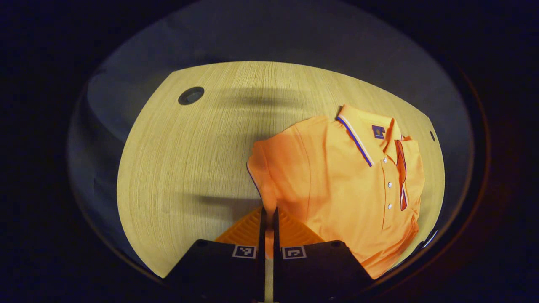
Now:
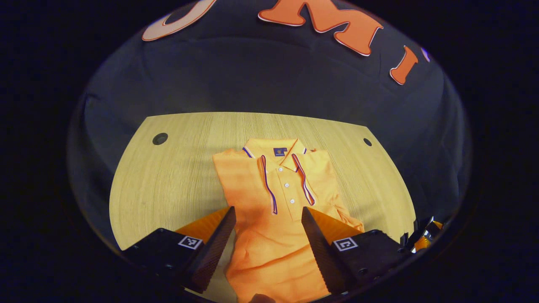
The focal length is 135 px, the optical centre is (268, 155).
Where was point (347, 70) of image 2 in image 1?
out of view
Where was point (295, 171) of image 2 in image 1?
[396, 165]
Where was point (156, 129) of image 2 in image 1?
[185, 84]
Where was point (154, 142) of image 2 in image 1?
[181, 101]
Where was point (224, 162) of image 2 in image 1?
[316, 137]
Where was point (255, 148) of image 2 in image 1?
[357, 122]
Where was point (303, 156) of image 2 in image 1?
[402, 145]
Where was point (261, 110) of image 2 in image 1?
[343, 70]
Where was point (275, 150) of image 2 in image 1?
[374, 128]
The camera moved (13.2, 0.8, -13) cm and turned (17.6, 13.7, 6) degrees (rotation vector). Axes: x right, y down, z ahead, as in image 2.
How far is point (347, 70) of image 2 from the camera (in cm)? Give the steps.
Same point in image 1: out of view, so can't triangulate
Estimated depth ~ 31.9 cm
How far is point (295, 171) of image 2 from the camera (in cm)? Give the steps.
Same point in image 1: (396, 165)
Lens distortion: too large to triangulate
Estimated depth ~ 33.9 cm
